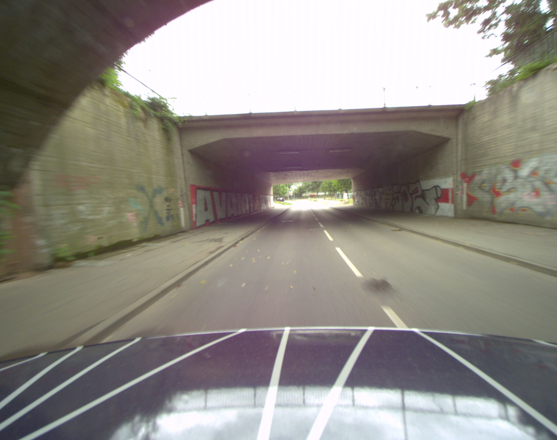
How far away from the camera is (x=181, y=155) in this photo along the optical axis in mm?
13121

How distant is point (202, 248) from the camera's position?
8.96 m

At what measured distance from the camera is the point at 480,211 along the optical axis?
11150 mm

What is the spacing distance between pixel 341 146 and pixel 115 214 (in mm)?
12437

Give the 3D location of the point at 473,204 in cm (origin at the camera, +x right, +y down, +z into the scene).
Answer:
(943, -78, 1160)

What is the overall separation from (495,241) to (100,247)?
12.1 metres

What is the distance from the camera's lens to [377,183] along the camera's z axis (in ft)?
85.4

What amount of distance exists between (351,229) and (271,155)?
8155 millimetres

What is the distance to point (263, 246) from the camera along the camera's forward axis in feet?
31.1

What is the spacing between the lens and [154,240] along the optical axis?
1035cm

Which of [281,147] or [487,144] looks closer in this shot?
[487,144]

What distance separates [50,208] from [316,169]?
23403mm

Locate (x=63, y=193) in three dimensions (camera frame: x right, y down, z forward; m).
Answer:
(-5.59, -0.71, 6.69)

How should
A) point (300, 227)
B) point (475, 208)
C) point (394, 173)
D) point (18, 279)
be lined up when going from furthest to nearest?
point (394, 173)
point (300, 227)
point (475, 208)
point (18, 279)

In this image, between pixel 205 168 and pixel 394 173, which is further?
pixel 394 173

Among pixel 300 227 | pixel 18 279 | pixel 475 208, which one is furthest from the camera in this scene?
pixel 300 227

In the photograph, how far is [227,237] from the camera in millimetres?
11559

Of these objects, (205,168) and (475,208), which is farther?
(205,168)

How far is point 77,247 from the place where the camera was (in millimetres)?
6986

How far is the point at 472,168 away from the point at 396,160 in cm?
833

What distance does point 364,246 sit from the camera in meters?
8.65

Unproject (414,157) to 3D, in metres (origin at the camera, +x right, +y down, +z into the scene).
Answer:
(9.65, -4.40, 16.89)

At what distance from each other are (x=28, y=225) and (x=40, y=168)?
4.69ft
